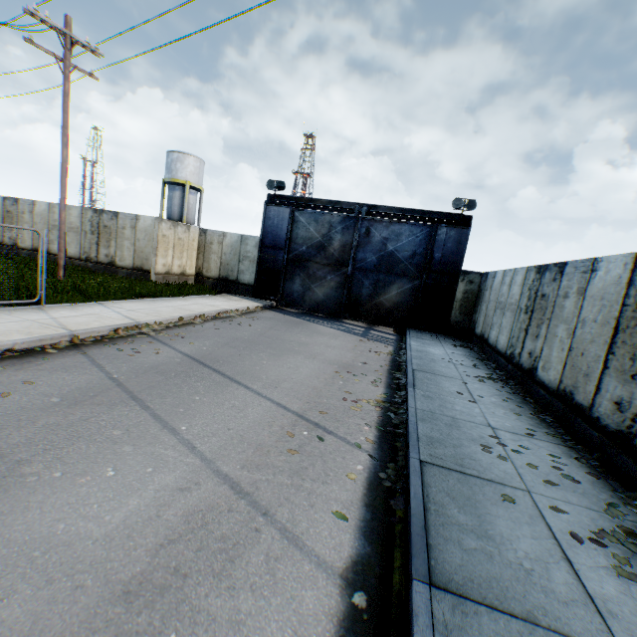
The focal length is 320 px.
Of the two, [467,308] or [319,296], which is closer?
[467,308]

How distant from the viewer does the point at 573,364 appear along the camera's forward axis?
6363 mm

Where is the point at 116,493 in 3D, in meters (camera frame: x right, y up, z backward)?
(-2.04, -1.77, -3.22)

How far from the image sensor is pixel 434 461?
4395 mm

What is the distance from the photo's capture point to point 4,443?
3.68 metres

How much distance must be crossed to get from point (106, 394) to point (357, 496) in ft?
13.9

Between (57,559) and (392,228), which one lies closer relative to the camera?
(57,559)

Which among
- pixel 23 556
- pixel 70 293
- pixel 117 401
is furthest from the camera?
pixel 70 293

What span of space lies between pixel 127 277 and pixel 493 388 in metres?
17.6

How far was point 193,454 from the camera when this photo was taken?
159 inches

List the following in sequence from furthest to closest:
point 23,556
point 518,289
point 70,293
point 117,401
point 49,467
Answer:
1. point 70,293
2. point 518,289
3. point 117,401
4. point 49,467
5. point 23,556

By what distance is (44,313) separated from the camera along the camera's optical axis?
8594mm

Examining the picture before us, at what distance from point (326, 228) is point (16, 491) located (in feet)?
53.6

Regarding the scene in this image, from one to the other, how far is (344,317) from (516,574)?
49.9 feet

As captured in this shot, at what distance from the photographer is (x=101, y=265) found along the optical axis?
17.7 metres

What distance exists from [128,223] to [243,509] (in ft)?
59.1

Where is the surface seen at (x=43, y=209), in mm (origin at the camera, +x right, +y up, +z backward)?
(-15931, 6309, -18438)

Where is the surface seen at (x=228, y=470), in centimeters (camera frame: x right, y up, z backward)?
(-108, -183, -384)

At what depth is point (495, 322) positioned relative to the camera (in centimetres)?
1203

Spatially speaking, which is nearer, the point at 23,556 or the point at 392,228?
the point at 23,556

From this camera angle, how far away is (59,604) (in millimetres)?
2193

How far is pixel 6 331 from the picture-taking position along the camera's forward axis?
22.0 feet

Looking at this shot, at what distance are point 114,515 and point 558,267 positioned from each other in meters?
9.70
